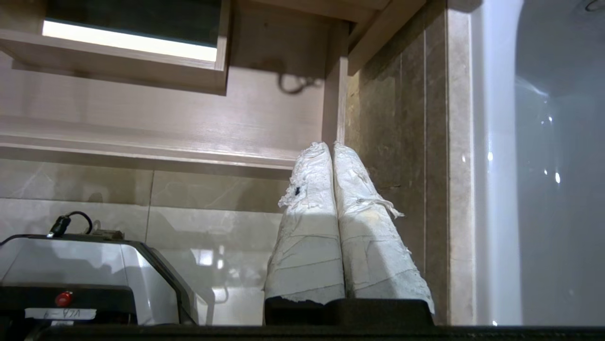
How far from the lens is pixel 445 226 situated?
19.30 inches

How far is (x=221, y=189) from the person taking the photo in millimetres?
948

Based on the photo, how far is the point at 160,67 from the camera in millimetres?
616

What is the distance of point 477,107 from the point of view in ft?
1.638

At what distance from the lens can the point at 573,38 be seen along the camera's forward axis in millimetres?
747

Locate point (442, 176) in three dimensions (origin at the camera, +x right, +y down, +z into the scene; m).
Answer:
(0.231, 0.011, 0.503)

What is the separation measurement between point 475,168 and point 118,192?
0.898 m

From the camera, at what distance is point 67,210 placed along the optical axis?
0.840 meters

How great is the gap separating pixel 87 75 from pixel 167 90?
16.3 cm

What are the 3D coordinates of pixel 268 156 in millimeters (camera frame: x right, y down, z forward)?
(-83, -32, 735)

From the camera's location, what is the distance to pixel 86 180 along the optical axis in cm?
86.0

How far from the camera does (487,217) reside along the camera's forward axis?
458 mm

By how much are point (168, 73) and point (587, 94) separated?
1.097m

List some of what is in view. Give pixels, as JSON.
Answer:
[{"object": "white fixture", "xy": [543, 166]}]

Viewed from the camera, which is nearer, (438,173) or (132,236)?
(438,173)

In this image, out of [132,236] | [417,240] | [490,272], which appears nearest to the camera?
[490,272]

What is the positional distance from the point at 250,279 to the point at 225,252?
115 mm

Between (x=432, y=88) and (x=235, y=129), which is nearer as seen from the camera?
(x=432, y=88)
